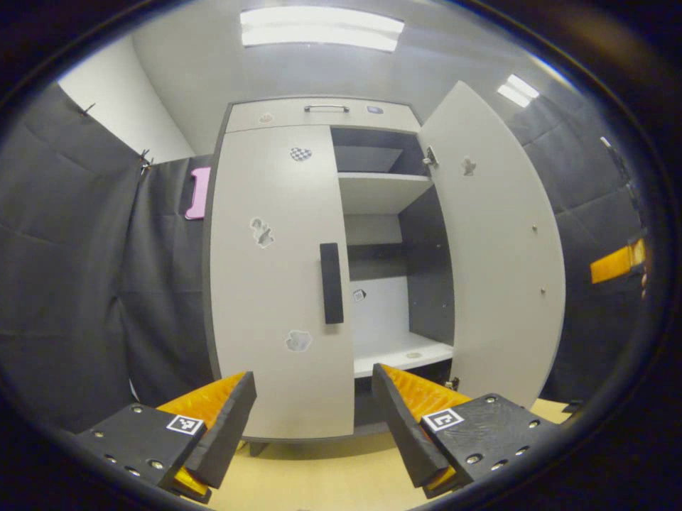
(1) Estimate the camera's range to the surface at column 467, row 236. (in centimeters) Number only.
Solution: 39.8
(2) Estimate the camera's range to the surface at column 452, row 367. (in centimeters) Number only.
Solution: 41.6
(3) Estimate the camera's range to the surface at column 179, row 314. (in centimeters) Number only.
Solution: 76.2
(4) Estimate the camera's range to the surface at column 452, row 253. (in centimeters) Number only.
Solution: 46.0
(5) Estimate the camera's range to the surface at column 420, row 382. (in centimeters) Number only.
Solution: 10.8
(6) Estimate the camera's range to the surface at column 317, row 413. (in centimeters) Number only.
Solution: 35.3
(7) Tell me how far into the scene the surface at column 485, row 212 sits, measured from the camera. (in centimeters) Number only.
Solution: 33.4
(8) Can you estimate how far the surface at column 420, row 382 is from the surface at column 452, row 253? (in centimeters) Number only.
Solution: 41.3
